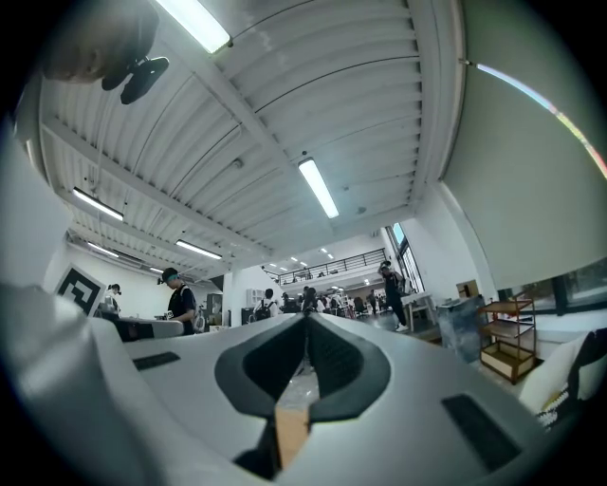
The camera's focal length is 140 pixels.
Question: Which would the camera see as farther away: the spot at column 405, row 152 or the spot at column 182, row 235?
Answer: The spot at column 182, row 235

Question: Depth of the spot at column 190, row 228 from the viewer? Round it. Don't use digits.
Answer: Two hundred fifty-five centimetres

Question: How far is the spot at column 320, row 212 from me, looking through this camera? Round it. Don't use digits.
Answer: Two hundred sixty-eight centimetres

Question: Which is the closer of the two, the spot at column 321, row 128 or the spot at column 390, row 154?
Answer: The spot at column 321, row 128

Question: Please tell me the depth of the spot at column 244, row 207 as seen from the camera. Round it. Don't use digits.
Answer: Two hundred thirty-two centimetres

